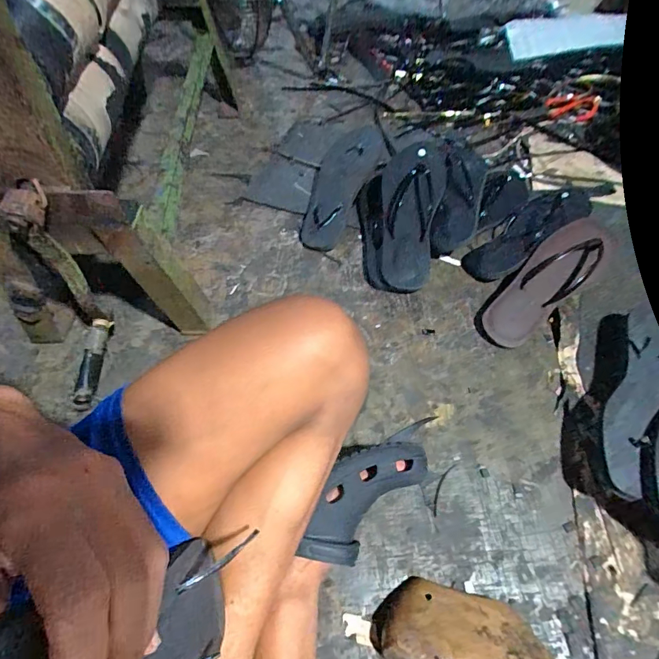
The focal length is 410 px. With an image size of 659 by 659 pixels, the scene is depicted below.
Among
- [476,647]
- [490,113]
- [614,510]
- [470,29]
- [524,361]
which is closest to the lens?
[476,647]

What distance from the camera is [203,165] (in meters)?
0.844

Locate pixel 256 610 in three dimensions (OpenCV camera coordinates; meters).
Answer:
(-0.059, 0.225, 0.333)

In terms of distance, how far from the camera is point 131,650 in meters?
0.158

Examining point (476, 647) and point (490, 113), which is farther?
point (490, 113)

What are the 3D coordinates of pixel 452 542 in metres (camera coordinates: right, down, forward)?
(0.137, 0.236, 0.460)

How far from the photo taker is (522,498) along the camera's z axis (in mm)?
479

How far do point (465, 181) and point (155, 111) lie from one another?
64.1cm

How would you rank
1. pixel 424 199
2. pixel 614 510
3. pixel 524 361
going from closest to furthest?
pixel 614 510
pixel 524 361
pixel 424 199

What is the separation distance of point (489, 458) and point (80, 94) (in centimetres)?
63.5

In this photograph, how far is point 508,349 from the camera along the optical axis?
0.583 metres

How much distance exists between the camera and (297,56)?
3.433ft

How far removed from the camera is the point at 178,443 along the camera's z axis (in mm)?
299

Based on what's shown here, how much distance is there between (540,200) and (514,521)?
510 mm

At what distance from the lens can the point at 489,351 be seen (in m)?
0.583

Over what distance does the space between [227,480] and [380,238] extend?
1.531 ft

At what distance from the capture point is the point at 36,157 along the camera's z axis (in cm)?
38.8

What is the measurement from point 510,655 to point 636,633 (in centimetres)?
14.8

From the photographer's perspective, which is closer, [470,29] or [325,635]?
[325,635]

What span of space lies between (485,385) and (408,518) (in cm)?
20.3

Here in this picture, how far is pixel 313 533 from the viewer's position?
38.7cm

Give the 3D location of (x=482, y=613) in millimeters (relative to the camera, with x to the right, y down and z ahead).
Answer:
(148, 274, 399)

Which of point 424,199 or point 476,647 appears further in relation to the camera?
point 424,199
